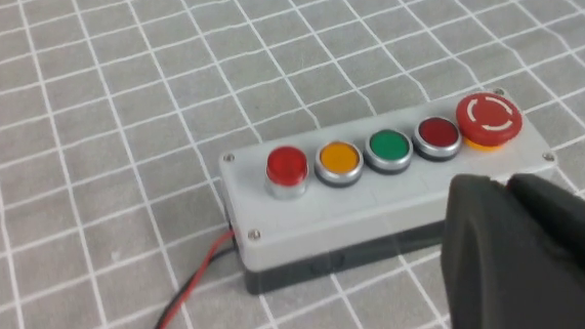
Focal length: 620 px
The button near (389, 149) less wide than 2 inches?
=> Yep.
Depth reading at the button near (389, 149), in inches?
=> The picture puts the button near (389, 149) at a depth of 15.0 inches.
